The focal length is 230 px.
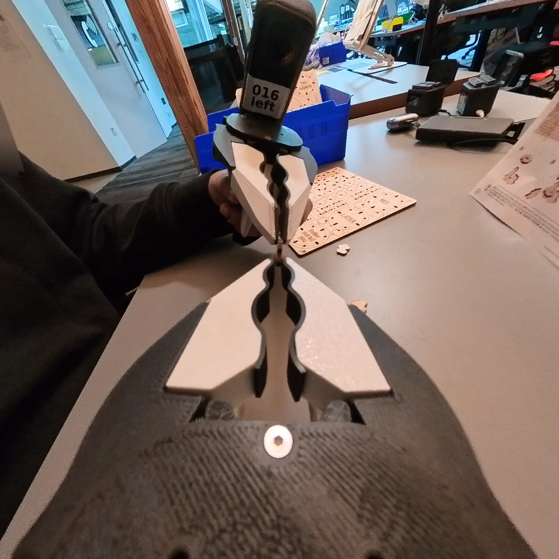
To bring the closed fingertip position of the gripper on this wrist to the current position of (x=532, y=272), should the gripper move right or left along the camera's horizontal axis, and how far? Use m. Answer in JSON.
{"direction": "right", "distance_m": 0.228}

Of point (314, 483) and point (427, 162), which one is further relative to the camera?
point (427, 162)

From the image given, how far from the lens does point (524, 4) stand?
1.482 m

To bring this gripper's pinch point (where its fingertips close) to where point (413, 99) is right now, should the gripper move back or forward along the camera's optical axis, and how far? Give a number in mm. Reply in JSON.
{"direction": "forward", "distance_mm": 402}

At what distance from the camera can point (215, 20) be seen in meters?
4.501

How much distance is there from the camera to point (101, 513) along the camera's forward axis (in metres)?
0.041

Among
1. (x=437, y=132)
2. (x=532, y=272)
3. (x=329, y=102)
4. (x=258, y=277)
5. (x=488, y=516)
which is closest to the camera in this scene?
(x=488, y=516)

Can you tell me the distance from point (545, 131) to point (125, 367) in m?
0.482

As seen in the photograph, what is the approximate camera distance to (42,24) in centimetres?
270.3

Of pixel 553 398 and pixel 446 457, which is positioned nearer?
pixel 446 457

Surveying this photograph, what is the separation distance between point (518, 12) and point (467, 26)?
20.64 inches

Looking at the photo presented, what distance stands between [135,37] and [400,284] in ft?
19.377

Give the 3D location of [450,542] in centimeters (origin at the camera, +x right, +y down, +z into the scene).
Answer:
(2.8, 4.2, 3.8)

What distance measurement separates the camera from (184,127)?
5.467 feet

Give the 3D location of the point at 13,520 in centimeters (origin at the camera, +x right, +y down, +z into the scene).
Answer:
(-18.0, 16.3, 15.8)

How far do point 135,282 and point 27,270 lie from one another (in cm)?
11.7

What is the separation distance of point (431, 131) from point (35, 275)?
623mm

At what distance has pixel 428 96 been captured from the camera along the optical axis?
52.4 centimetres

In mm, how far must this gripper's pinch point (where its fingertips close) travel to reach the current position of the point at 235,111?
570

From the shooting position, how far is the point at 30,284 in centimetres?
24.6

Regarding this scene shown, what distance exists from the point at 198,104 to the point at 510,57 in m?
1.733

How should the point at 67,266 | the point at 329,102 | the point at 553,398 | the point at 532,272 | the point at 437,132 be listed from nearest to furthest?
the point at 553,398, the point at 532,272, the point at 67,266, the point at 329,102, the point at 437,132

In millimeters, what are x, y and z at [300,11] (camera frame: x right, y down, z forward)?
(14, -186, 163)

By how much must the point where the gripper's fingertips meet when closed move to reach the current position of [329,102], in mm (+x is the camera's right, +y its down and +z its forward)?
(84, -282, 240)

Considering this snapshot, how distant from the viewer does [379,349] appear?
0.248 ft

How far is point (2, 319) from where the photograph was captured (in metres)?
0.214

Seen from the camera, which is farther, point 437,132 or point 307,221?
point 437,132
